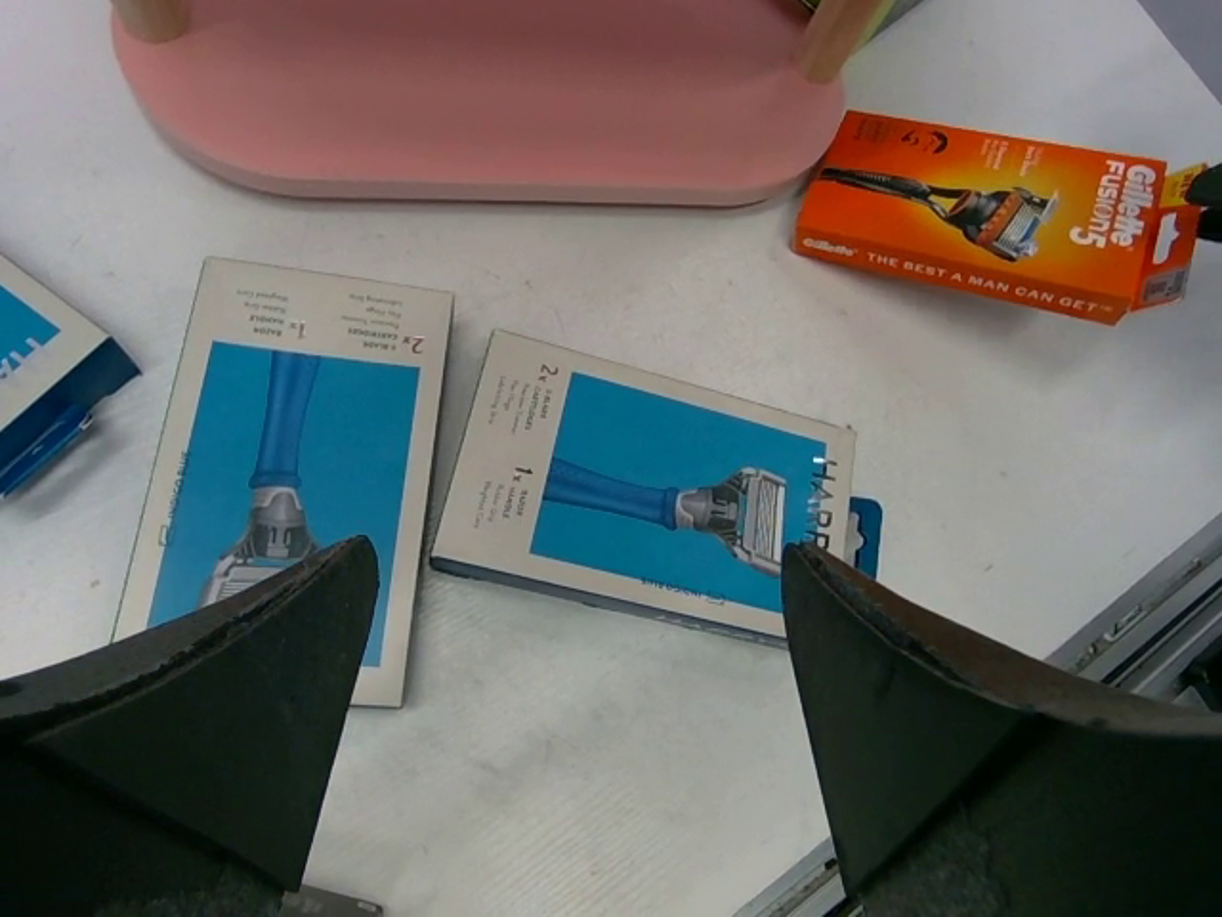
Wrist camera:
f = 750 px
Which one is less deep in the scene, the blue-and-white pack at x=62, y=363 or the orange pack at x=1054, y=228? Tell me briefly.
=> The blue-and-white pack sits closer.
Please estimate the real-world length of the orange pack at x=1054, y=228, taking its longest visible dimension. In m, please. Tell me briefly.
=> I'd guess 0.199 metres.
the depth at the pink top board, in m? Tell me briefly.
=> Around 0.393 metres.
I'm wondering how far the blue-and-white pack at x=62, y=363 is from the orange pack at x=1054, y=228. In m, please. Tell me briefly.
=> It's about 0.486 metres.
